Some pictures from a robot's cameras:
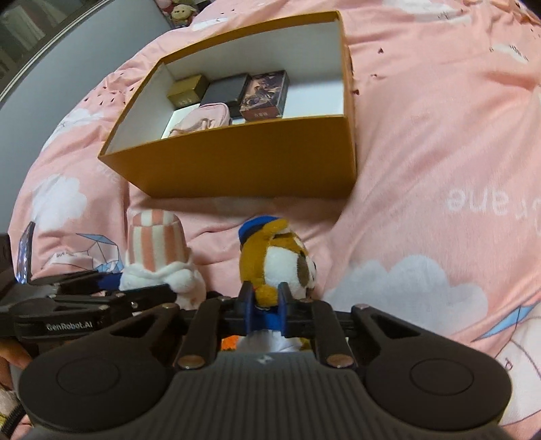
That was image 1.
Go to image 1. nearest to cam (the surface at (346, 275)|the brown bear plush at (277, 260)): the brown bear plush at (277, 260)
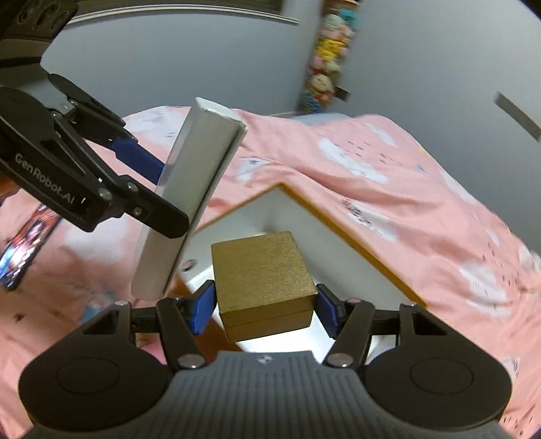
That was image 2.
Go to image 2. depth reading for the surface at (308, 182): 53cm
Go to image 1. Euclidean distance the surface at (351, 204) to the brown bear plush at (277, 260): 12cm
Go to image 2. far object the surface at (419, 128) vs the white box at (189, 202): the surface at (419, 128)
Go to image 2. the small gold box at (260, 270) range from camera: 14cm
